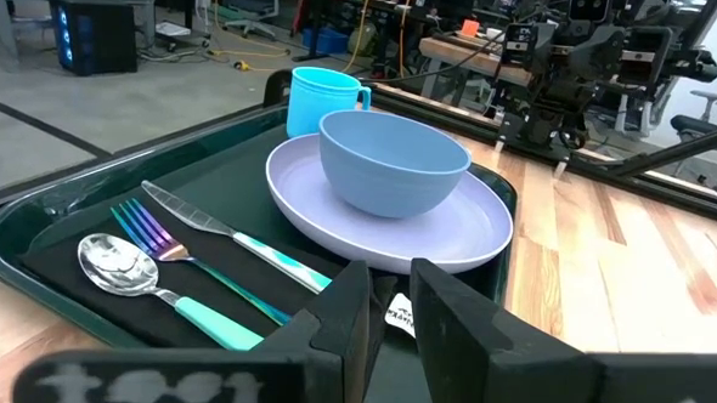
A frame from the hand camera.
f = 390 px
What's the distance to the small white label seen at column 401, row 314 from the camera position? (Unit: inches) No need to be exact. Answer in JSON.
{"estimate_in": 11}
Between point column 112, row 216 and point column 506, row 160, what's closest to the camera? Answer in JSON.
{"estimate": "point column 112, row 216"}
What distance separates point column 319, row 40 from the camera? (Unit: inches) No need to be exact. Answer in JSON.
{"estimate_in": 185}
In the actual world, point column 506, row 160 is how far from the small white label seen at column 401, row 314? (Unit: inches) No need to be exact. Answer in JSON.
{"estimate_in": 19}
